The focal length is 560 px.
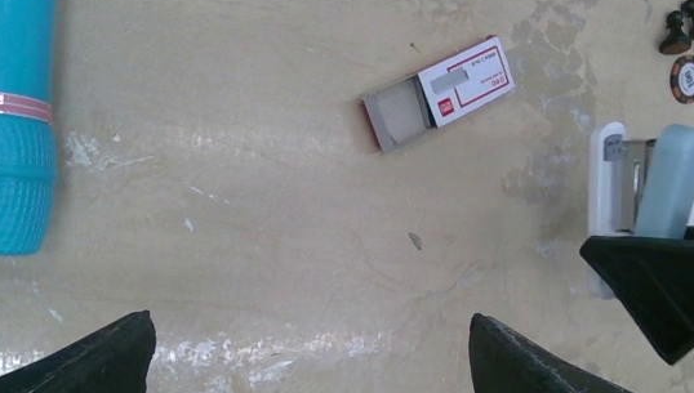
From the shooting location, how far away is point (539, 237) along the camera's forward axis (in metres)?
0.41

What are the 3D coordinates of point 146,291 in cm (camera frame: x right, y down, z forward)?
(-11.0, 5.2, 29.8)

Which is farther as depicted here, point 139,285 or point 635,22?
point 635,22

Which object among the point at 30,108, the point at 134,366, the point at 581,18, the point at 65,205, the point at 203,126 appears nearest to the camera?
the point at 134,366

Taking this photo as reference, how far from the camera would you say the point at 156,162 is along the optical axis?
0.978ft

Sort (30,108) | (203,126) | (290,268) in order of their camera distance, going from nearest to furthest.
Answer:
1. (30,108)
2. (203,126)
3. (290,268)

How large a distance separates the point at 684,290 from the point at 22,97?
1.062ft

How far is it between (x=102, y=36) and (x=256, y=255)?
0.14m

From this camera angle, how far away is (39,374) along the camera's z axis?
0.10m

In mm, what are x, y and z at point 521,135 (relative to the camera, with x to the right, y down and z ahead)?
(124, -43, 399)

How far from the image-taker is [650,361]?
471mm

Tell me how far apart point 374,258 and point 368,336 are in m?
0.05

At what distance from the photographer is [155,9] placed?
295mm

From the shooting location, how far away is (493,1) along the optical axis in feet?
1.26

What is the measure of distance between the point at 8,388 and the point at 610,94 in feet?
1.46

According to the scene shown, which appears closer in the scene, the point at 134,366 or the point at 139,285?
the point at 134,366

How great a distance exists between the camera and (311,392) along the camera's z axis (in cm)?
34.1

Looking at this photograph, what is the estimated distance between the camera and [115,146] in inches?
11.39

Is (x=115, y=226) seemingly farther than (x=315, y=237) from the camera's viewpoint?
No

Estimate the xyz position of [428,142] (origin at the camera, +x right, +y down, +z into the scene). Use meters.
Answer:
(0.053, -0.035, 0.367)

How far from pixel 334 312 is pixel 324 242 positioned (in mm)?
45

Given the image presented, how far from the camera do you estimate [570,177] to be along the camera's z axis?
0.42 metres

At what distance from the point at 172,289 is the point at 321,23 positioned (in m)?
0.18
